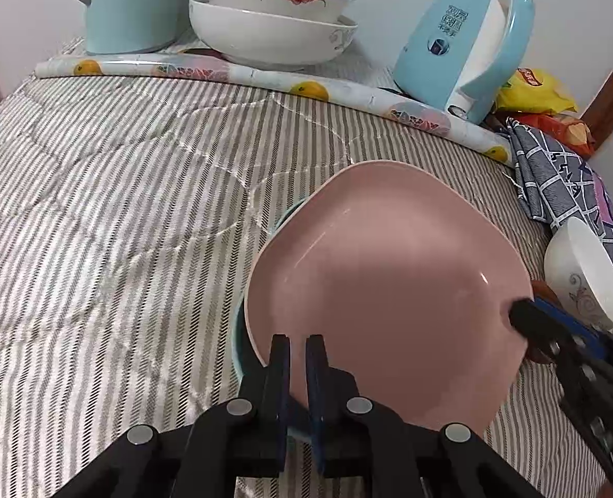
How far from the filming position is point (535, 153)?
30.4 centimetres

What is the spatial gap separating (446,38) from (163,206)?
1.189ft

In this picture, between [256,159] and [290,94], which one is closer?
[256,159]

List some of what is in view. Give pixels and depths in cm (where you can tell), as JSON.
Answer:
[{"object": "blue kettle", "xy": [461, 42], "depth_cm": 28.6}, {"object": "pink square plate", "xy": [383, 308], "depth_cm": 15.5}, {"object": "teal plate", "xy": [239, 348]}]

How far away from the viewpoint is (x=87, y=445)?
0.356ft

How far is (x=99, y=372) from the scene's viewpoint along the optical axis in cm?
13.2

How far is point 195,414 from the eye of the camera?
0.136 meters

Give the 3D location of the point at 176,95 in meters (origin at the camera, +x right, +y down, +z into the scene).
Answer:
(-0.124, -0.150, 0.264)

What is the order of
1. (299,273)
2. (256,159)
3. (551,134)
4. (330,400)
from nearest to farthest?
1. (330,400)
2. (299,273)
3. (256,159)
4. (551,134)

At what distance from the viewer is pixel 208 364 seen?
0.500 ft

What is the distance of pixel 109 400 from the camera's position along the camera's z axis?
12.6 centimetres

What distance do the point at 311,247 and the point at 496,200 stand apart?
0.866 feet

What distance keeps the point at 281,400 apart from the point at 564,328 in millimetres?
138

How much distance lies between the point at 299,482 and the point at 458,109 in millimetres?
405

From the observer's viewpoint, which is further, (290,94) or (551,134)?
(551,134)

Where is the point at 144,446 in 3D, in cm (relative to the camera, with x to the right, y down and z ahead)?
(-3.8, 4.7, 5.8)

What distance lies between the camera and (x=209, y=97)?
0.273 metres

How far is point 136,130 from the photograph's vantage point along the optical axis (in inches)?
8.98
